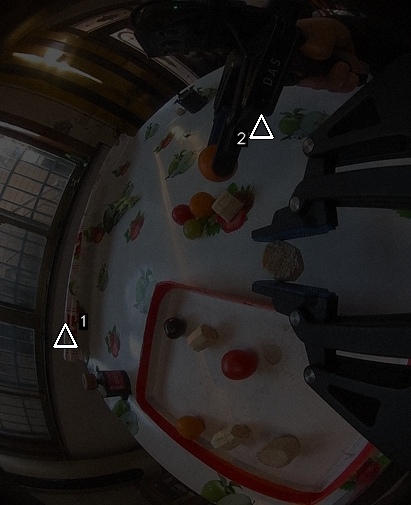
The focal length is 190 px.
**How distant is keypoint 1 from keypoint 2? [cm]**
67.3 cm

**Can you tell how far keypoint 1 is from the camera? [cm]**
42.0 cm

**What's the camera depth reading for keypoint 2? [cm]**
24.6 cm

